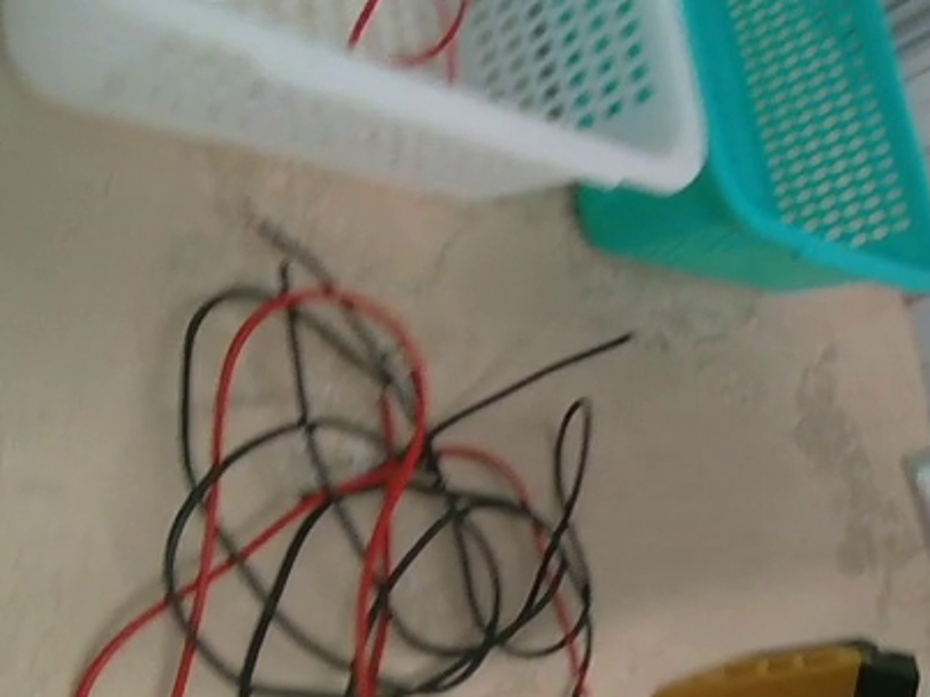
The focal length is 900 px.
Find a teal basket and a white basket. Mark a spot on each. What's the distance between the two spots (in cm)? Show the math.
Teal basket: at (811, 197), depth ≈ 60.2 cm
White basket: at (195, 17), depth ≈ 21.0 cm
Offset in the image plane ≈ 26.1 cm
Depth offset = 60.2 − 21.0 = 39.2 cm
Total distance = √(offset in the image plane² + depth offset²) = √(26.1² + 39.2²) = 47.1 cm
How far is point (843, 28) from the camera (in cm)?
59.8
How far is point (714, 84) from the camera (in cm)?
61.5
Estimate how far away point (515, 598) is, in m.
0.377
